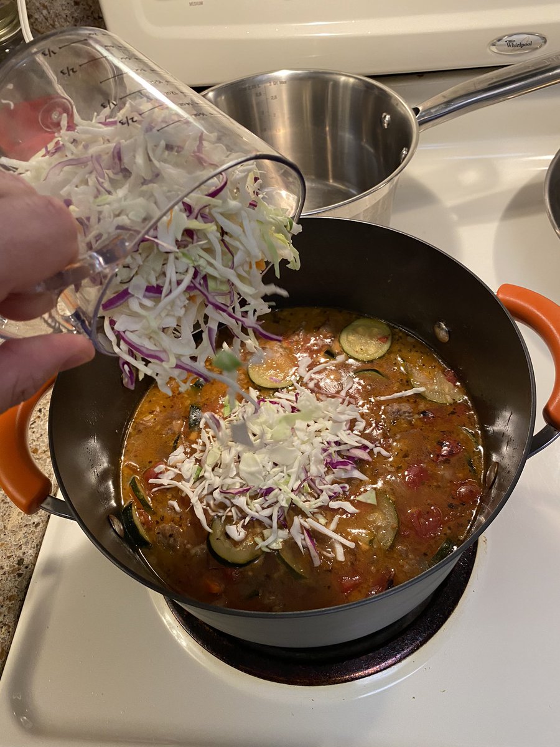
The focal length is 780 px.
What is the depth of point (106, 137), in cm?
38.2
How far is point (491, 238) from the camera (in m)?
0.650
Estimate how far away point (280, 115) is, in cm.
69.3
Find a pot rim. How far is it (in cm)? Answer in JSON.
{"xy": [365, 601], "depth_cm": 38.8}
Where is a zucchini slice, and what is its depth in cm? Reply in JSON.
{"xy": [383, 522], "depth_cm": 52.9}
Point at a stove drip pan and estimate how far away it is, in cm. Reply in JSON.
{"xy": [343, 653], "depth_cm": 49.1}
